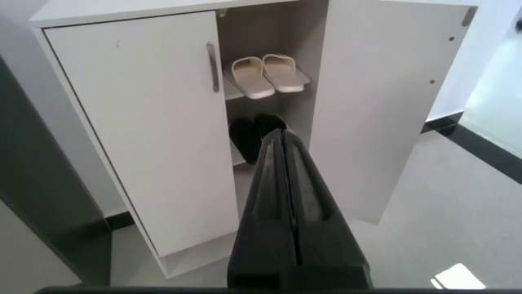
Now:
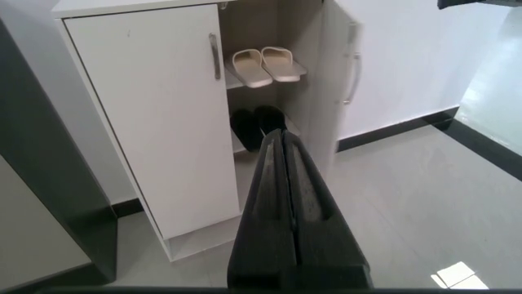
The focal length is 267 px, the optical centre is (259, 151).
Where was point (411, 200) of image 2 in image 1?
[416, 210]
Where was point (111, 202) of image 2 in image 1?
[104, 215]
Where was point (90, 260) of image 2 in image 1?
[80, 281]
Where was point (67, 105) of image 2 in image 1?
[56, 116]
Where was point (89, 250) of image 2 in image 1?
[79, 269]
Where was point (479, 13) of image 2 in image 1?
[486, 16]
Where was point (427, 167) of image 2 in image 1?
[432, 174]
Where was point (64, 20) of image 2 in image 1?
[44, 29]
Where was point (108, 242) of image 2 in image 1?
[100, 258]
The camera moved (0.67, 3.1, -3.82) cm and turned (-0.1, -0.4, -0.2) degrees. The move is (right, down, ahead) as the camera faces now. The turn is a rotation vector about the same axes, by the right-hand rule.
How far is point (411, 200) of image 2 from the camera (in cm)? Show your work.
In image 1: (416, 210)
Lens distortion: small
With the camera's turn undone = (416, 210) rotated by (0.1, 0.4, 0.2) degrees = (418, 210)
Disparity in y = 210 - 200 = 10 px
Pixels from centre = 210 - 151 = 59 px
Depth = (focal length * move down - pixels from centre * move ahead) / disparity = (267 * 3.1 - 59 * (-3.82)) / 10 = (827.7 - (-225.38)) / 10 = 1053.08 / 10 = 105.3 cm
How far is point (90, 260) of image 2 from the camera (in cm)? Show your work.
In image 1: (80, 281)
Lens distortion: small
With the camera's turn undone = (80, 281) rotated by (0.1, 0.4, 0.2) degrees = (82, 279)
Disparity in y = 279 - 260 = 19 px
Pixels from centre = 279 - 151 = 128 px
Depth = (focal length * move down - pixels from centre * move ahead) / disparity = (267 * 3.1 - 128 * (-3.82)) / 19 = (827.7 - (-488.96)) / 19 = 1316.66 / 19 = 69.3 cm
